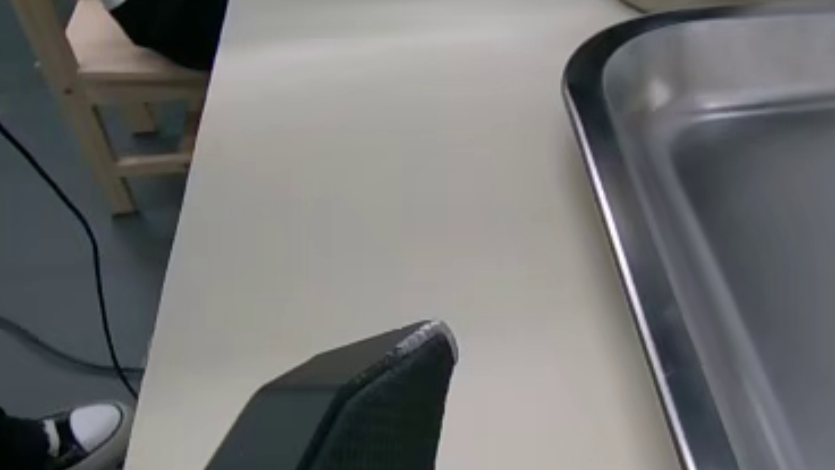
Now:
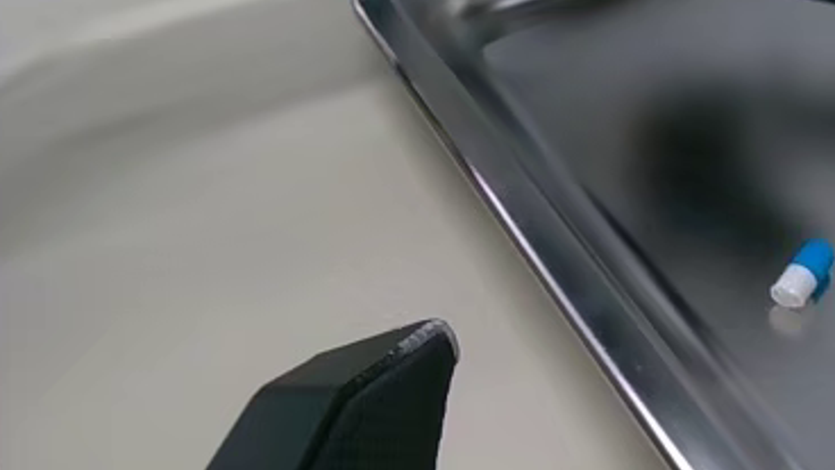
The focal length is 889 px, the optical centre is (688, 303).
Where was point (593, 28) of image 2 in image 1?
[788, 151]
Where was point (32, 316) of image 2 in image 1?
[197, 323]
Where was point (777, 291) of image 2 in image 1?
out of view
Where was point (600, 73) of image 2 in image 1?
[783, 203]
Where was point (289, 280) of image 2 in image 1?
hidden
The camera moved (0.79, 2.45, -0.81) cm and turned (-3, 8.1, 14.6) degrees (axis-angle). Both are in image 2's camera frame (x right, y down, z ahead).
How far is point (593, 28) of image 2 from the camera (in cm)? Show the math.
Match in image 1: (788, 151)
Lens distortion: small
Corrected for the turn = (788, 151) rotated by (3, -8.1, -14.6) degrees = (616, 99)
Disparity in y = 99 - 28 = 71 px
Pixels from centre = 99 - 303 = -204 px
Depth = (focal length * move down - pixels from centre * move ahead) / disparity = (889 * 2.45 - (-204) * (-0.81)) / 71 = (2178.05 - 165.24) / 71 = 2012.81 / 71 = 28.3 cm
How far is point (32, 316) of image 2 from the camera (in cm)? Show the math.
Match in image 1: (197, 323)
Lens distortion: small
Corrected for the turn = (197, 323) rotated by (3, -8.1, -14.6) degrees = (39, 428)
Disparity in y = 428 - 316 = 112 px
Pixels from centre = 428 - 303 = 125 px
Depth = (focal length * move down - pixels from centre * move ahead) / disparity = (889 * 2.45 - 125 * (-0.81)) / 112 = (2178.05 - (-101.25)) / 112 = 2279.3 / 112 = 20.4 cm
